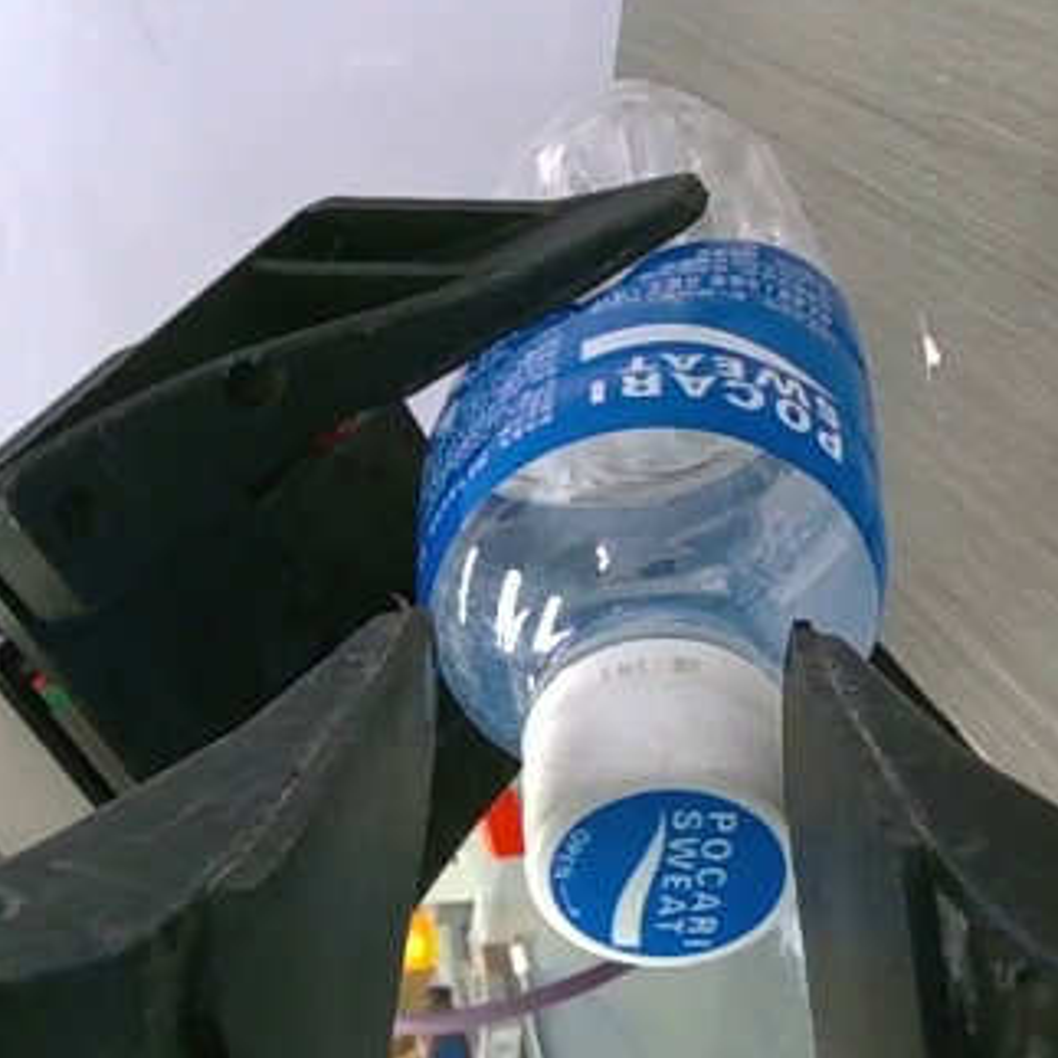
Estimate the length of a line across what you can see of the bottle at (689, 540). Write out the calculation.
True span ≈ 6.5 cm
Edge pixels: (430, 455), (881, 604)
Apparent span = √((881 − 430)² + (604 − 455)²) = 475 px
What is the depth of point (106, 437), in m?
0.20
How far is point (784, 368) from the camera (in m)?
0.18
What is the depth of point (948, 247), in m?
0.43
